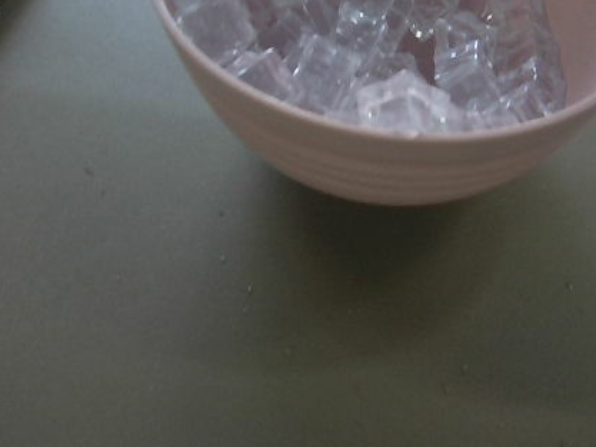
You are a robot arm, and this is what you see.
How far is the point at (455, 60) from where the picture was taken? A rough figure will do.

282 mm.

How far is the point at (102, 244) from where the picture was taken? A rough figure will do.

308 mm.

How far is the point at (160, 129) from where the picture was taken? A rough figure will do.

348 mm.

